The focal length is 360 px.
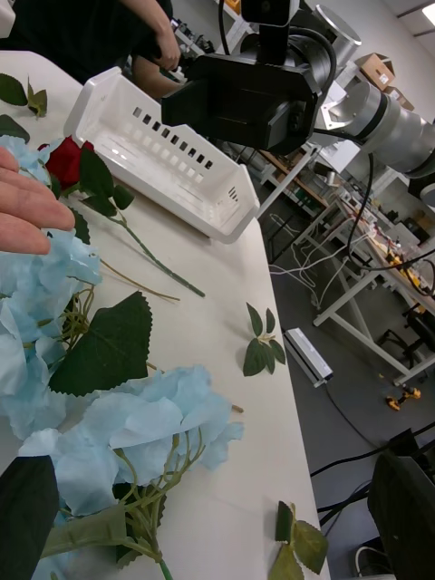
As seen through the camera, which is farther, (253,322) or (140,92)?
(140,92)

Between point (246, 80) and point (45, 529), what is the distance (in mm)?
317

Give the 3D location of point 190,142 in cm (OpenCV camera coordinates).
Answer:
(-5.8, -35.0, 83.8)

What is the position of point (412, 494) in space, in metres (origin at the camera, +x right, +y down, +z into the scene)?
(0.047, 0.049, 0.084)

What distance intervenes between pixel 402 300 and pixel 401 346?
1755 mm

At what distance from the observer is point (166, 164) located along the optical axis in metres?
0.849

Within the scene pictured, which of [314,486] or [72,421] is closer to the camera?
[72,421]

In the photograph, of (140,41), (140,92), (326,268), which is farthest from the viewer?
(326,268)

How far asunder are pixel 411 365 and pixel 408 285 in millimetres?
1375

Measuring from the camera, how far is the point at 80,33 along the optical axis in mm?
1161

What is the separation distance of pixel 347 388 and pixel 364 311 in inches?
58.80

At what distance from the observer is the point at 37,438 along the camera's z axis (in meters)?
0.190

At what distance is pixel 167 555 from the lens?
10.44 inches

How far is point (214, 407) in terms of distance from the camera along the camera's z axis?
18.9 centimetres

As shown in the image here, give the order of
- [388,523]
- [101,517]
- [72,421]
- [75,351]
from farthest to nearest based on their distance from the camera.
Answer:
[72,421]
[75,351]
[101,517]
[388,523]

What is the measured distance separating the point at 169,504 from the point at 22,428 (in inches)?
5.42

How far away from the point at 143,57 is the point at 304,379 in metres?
1.858

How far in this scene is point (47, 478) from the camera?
9.4cm

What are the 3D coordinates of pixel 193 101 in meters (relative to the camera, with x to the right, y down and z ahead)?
(-0.019, -0.159, 0.298)

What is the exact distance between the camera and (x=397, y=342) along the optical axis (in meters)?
3.664

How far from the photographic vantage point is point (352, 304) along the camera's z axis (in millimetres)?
3349

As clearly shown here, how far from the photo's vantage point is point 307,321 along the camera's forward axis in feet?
9.309

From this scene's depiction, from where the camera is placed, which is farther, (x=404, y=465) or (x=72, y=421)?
(x=72, y=421)
